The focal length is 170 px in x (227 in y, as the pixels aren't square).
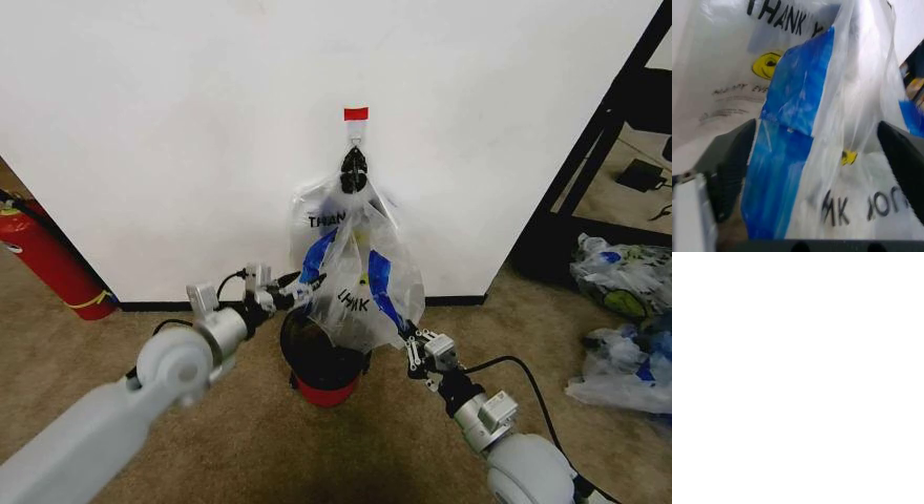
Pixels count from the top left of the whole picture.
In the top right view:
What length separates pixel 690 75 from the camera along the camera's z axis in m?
0.266

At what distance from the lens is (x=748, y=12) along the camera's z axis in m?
0.239

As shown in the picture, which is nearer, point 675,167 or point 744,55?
point 744,55

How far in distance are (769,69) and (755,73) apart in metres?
0.028

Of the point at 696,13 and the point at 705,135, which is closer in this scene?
the point at 696,13

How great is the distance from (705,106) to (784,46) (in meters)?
0.169

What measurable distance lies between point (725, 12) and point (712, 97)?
12.9 cm

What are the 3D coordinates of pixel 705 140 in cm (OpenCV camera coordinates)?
(-21.3, 2.5, 40.3)

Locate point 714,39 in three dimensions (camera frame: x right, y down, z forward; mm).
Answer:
(-117, -91, 243)

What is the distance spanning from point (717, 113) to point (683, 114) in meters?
0.057

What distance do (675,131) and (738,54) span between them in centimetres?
18.3

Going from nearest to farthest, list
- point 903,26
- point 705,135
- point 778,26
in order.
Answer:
1. point 778,26
2. point 705,135
3. point 903,26

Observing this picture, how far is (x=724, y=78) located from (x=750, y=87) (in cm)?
5.6

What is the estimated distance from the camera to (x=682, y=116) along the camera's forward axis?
12.44 inches

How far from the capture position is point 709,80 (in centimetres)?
28.4

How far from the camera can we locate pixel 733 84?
0.316 metres

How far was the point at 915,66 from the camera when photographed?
3.052 ft

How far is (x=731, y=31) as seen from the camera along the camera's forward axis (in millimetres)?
246

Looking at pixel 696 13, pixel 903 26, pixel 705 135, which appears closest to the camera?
pixel 696 13

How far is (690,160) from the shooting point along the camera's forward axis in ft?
1.397

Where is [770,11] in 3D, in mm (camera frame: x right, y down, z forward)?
(-40, -127, 255)

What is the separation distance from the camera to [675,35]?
224 mm

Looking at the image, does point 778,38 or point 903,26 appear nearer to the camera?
point 778,38
